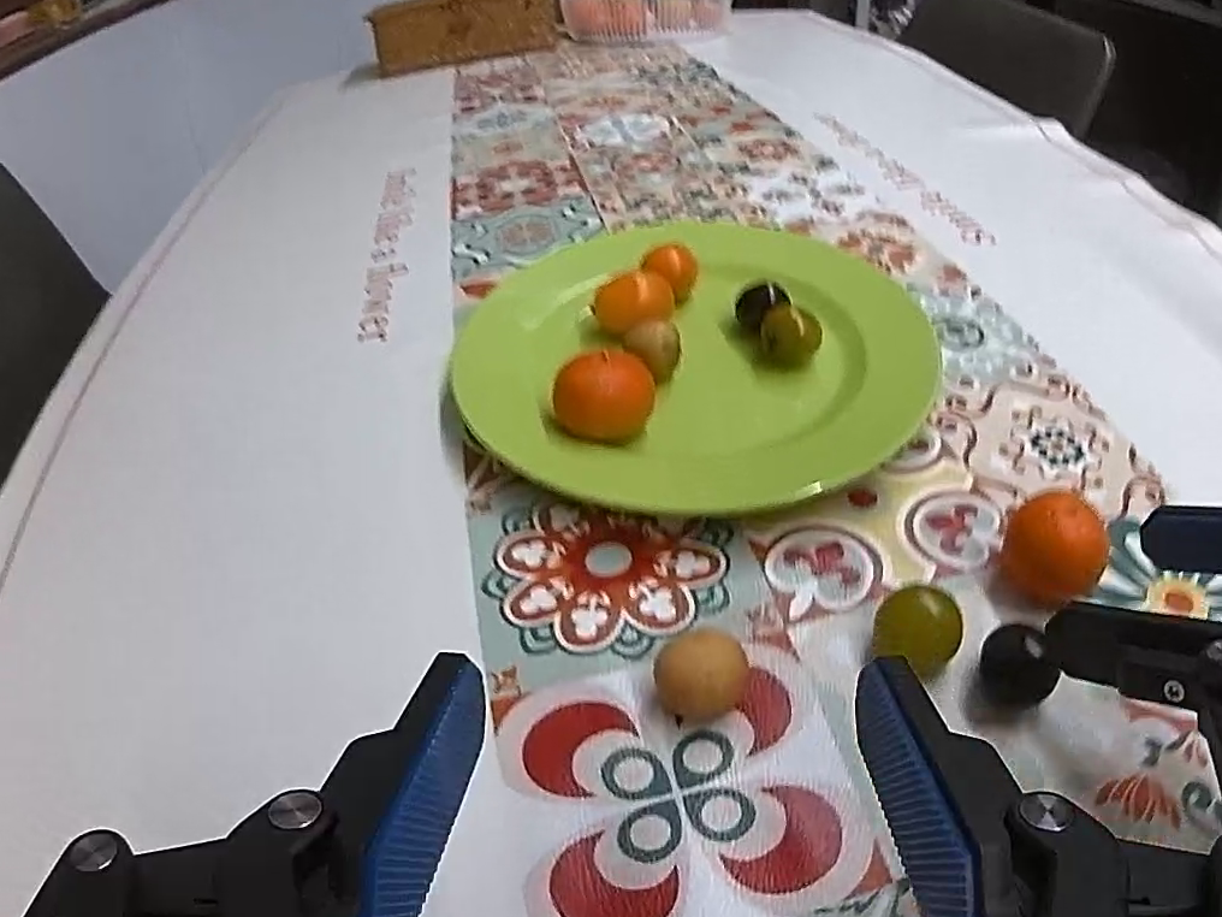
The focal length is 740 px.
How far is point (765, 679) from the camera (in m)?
0.23
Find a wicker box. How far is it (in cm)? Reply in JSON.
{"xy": [508, 16], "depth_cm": 84.1}
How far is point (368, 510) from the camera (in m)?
0.28
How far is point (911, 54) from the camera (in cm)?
82.0
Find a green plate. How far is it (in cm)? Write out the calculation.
Pixel: (741, 435)
Endpoints: (451, 368), (939, 368)
Apparent size = 939 - 451 = 488 px
Physical size ~ 21.3 cm
Depth = focal length * physical size / apparent size = 740 * 21.3 / 488 = 32.3 cm
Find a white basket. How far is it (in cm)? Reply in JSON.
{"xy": [641, 5], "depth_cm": 85.2}
